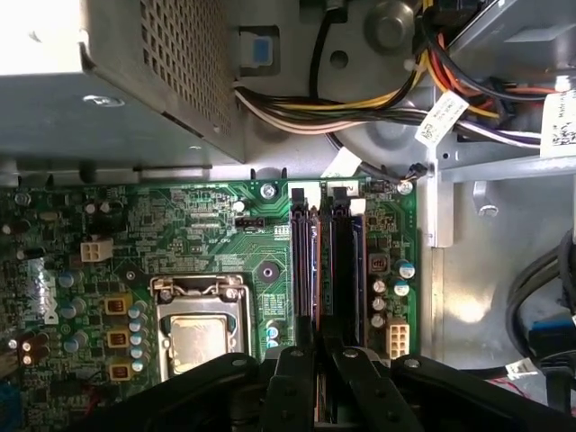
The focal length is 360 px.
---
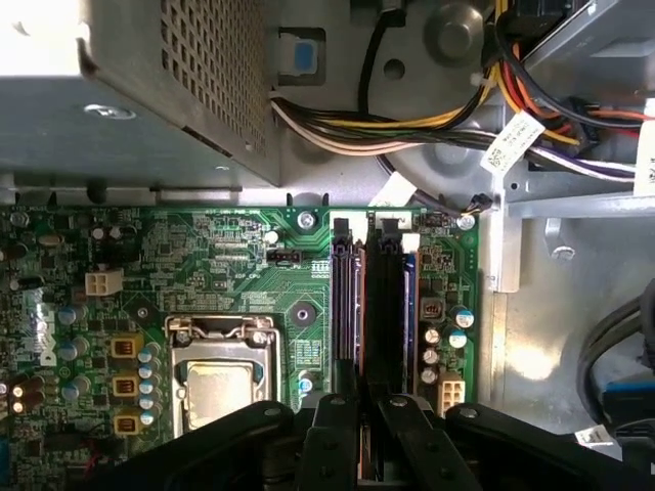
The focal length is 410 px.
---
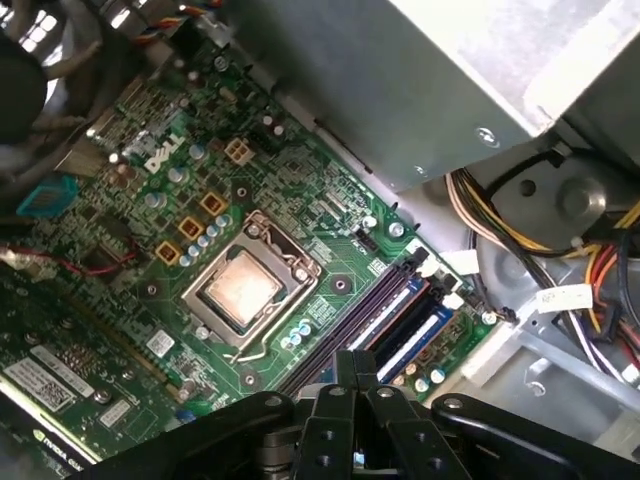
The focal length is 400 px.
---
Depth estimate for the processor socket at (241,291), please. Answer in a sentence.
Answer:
The processor socket at (241,291) lies at roughly 21.6 centimetres from the camera.
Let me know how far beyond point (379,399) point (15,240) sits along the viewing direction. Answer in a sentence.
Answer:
Subtracting the depth of point (379,399) from that of point (15,240) gives 10.4 centimetres.
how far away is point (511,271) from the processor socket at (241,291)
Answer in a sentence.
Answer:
Taking depth into account, the processor socket at (241,291) and point (511,271) are 15.7 centimetres apart.
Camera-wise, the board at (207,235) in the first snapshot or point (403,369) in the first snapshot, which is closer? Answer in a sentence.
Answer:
Of point (403,369) in the first snapshot and the board at (207,235) in the first snapshot, the one nearer the lens is point (403,369) in the first snapshot.
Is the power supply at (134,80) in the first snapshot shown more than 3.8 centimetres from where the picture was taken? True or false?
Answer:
True
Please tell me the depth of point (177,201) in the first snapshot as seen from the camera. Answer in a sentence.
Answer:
Point (177,201) in the first snapshot lies at roughly 19.1 centimetres from the camera.
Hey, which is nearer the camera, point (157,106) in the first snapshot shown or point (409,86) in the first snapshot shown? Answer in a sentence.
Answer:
Checking point (157,106) in the first snapshot shown against point (409,86) in the first snapshot shown, the one with less depth is point (157,106) in the first snapshot shown.
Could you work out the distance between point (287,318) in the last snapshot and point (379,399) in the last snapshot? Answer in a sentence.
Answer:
The real-world distance between point (287,318) in the last snapshot and point (379,399) in the last snapshot is approximately 11.3 centimetres.
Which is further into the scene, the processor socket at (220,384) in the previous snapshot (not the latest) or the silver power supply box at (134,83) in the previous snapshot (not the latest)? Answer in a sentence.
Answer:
Of the processor socket at (220,384) in the previous snapshot (not the latest) and the silver power supply box at (134,83) in the previous snapshot (not the latest), the camera is farther from the processor socket.
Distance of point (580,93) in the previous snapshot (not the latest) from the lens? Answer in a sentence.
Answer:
Point (580,93) in the previous snapshot (not the latest) sits 16.5 centimetres from the camera.
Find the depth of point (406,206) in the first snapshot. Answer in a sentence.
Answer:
The estimated depth of point (406,206) in the first snapshot from the camera is 19.0 centimetres.
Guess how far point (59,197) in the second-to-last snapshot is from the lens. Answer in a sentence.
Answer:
In camera coordinates, point (59,197) in the second-to-last snapshot has a depth of 19.2 centimetres.
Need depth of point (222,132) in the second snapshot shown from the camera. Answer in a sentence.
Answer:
Seen from the camera, point (222,132) in the second snapshot shown lies at a depth of 9.2 centimetres.
